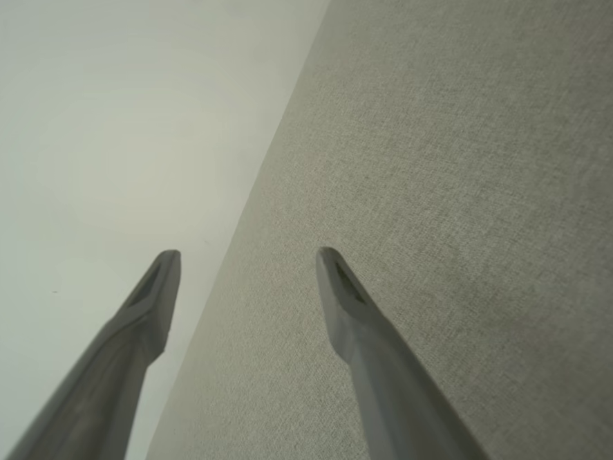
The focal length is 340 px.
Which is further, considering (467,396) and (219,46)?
(219,46)

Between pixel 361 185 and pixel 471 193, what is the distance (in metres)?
0.072

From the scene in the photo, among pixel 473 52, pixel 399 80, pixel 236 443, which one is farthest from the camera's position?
pixel 236 443

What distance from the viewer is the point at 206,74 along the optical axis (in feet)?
1.681

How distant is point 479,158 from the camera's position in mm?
156

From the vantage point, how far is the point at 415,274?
170 mm

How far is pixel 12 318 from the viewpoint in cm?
57.4

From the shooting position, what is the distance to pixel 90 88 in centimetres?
46.6

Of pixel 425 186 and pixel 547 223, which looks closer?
pixel 547 223

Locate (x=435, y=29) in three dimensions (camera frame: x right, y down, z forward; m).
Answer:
(0.073, -0.115, 0.201)

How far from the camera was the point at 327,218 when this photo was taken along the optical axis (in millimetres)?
240

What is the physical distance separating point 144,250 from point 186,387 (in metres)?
0.287

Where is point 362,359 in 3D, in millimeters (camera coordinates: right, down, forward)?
(12, 29, 78)

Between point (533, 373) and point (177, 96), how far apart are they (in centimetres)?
54.5

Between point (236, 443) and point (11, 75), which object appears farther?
point (11, 75)

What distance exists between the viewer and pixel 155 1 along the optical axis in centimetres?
44.9

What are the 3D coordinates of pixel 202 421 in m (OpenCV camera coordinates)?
(-0.105, 0.195, 0.333)

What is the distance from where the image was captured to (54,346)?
62.5 centimetres

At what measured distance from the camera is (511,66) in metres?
0.155

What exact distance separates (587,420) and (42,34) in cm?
64.3

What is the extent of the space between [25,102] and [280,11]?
411 millimetres

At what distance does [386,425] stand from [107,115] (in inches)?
22.68

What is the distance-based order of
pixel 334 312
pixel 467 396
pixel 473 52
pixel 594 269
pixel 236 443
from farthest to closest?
pixel 236 443, pixel 473 52, pixel 467 396, pixel 594 269, pixel 334 312
